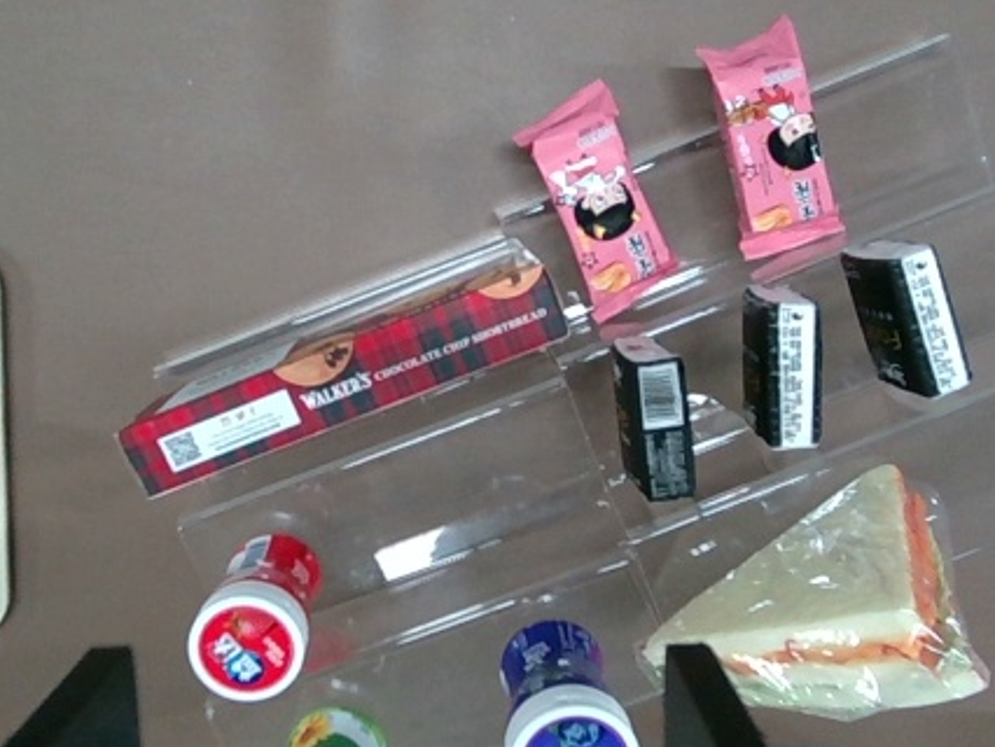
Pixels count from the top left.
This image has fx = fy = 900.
in gripper frame, up/down to the blue-lidded cup?
A) down by 136 millimeters
B) up by 136 millimeters
A)
fingertips to the red tartan biscuit box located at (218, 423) under 200 millimeters?
A) Yes
B) No
B)
how far r the fingers from the sandwich
A) 271 millimeters
B) 572 millimeters
A)
